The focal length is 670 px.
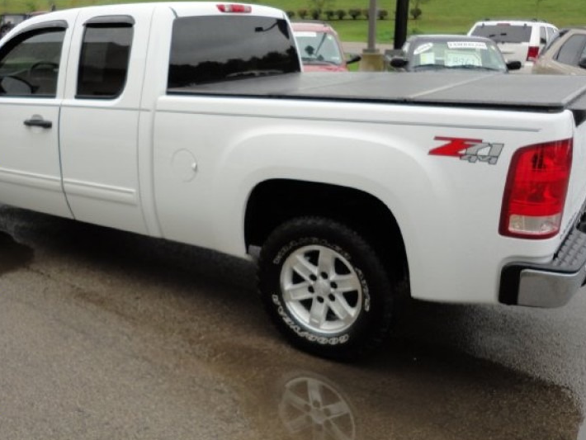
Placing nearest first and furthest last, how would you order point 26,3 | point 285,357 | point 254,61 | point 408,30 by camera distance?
point 285,357 < point 254,61 < point 408,30 < point 26,3

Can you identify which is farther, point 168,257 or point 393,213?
point 168,257

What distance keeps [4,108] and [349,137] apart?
9.46 feet

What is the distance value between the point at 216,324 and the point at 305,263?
33.3 inches

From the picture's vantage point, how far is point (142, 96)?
4.08 m

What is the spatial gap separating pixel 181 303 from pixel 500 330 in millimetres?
2068

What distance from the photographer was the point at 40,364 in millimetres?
3640

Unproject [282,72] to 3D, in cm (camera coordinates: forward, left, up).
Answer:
(522, 8, 116)

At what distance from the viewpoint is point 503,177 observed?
2.99m

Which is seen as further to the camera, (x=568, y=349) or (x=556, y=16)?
(x=556, y=16)

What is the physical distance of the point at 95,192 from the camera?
4442mm

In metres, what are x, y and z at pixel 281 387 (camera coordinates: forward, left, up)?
(3.51, 0.06, -0.87)

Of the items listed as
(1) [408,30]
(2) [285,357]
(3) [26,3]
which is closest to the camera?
(2) [285,357]

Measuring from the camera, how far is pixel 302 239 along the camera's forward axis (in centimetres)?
369

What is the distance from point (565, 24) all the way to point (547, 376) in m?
53.9

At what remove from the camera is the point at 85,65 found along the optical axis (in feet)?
14.5

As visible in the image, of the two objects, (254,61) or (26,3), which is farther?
(26,3)

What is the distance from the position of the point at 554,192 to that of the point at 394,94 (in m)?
0.90

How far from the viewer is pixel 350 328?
367cm

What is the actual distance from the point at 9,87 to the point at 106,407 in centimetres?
279

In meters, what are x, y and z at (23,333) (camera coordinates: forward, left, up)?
(4.00, 1.64, -0.69)

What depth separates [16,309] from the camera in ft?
14.2

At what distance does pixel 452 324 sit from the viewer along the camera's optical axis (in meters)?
4.41
